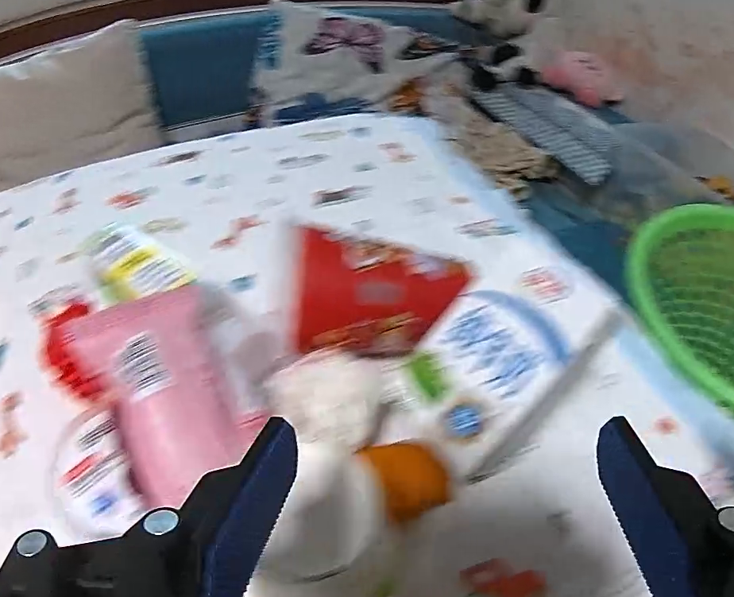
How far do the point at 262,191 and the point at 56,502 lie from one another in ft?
1.09

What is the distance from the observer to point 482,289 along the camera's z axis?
23.2cm

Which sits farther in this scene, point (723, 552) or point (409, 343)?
point (409, 343)

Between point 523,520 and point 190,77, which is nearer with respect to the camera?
point 523,520

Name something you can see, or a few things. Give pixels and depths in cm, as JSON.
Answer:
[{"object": "pink rectangular packet", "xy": [168, 385], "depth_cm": 20.7}, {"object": "white crumpled tissue", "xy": [326, 393], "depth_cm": 22.8}]

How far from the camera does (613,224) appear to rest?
0.94 meters

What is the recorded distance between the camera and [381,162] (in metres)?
0.52

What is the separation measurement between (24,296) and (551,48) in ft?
4.34

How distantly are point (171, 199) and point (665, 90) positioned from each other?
114.2cm

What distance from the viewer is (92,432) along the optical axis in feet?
0.76

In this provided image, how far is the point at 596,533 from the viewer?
211 millimetres

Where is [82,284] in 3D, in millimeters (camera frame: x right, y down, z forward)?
(-234, -11, 351)

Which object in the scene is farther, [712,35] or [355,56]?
[355,56]

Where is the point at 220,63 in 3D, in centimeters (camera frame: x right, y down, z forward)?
(-39.1, -58.7, 110.5)

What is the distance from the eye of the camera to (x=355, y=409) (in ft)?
0.75

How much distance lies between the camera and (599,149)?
38.87 inches

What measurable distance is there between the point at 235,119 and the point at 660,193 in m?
1.02

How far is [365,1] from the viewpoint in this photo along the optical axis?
1410 millimetres
